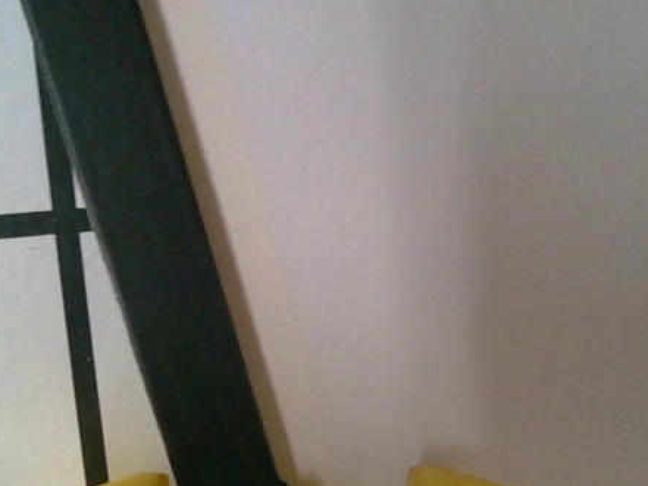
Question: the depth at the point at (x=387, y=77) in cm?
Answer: 10.4 centimetres

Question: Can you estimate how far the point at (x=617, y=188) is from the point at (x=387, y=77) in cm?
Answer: 4.9 centimetres

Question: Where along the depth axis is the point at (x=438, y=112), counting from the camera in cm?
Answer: 10.6 centimetres

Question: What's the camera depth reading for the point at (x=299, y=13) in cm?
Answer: 10.0 centimetres

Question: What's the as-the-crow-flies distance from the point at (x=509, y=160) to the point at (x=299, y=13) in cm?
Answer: 4.5 centimetres

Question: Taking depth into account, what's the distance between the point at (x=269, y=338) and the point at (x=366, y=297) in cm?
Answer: 1.9 centimetres

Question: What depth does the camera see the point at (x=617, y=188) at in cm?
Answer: 11.5 centimetres

